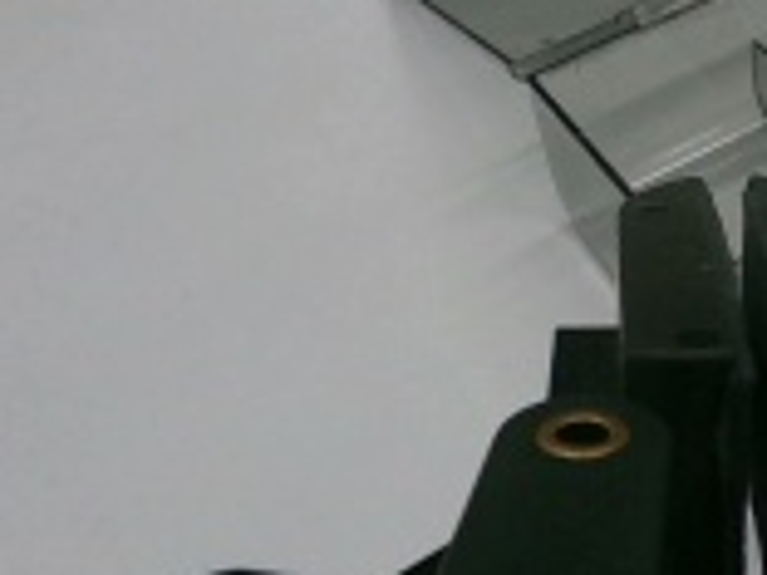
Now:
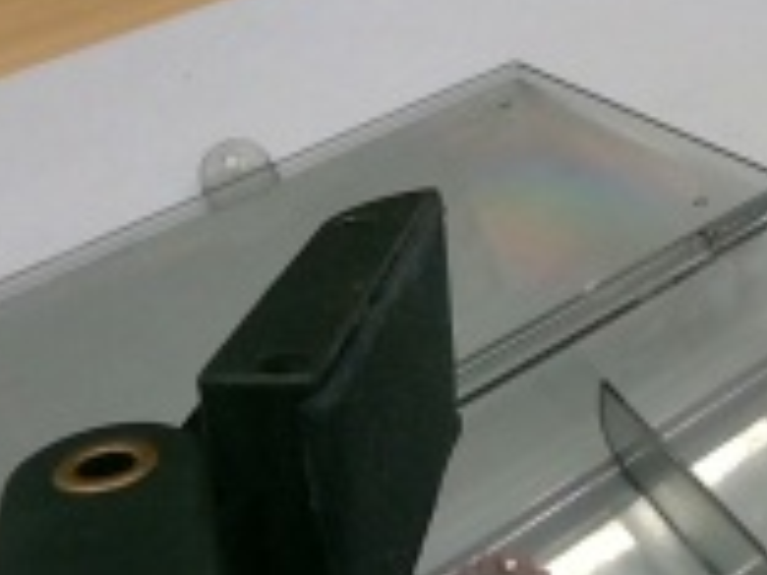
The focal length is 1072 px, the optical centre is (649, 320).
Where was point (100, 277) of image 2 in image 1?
out of view
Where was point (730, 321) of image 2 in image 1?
out of view
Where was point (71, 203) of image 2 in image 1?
out of view
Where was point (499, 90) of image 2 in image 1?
out of view
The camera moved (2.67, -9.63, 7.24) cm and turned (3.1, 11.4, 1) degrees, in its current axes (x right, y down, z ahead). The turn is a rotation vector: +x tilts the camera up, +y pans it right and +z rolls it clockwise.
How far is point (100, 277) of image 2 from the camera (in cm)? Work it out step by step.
In image 1: out of view, so can't triangulate
Depth ≈ 27.4 cm
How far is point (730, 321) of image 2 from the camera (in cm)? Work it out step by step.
In image 1: out of view, so can't triangulate
Depth ≈ 25.6 cm
